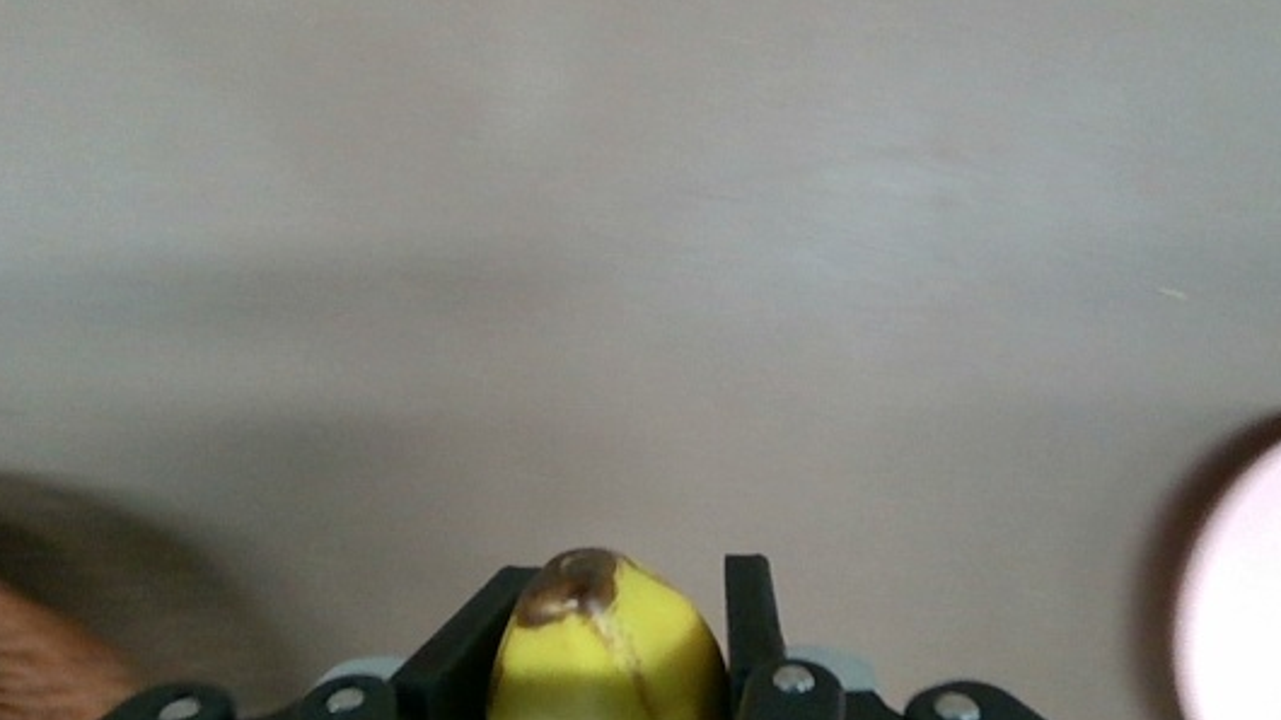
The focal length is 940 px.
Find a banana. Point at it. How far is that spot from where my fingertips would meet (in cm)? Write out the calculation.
Where the fingertips would meet: at (626, 605), depth ≈ 16.4 cm
Banana: at (610, 697), depth ≈ 11.6 cm
Forward = object depth - fingertip depth = 11.6 - 16.4 = -4.8 cm
Right of the fingertips ≈ 0.1 cm
Down from the fingertips ≈ -0.6 cm
Distance = √(forward² + right² + down²) = √((-4.8)² + 0.1² + (-0.6)²) = 4.8 cm
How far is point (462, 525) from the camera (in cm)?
38.0
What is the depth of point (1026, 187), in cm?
40.3
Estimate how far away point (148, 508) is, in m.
0.368
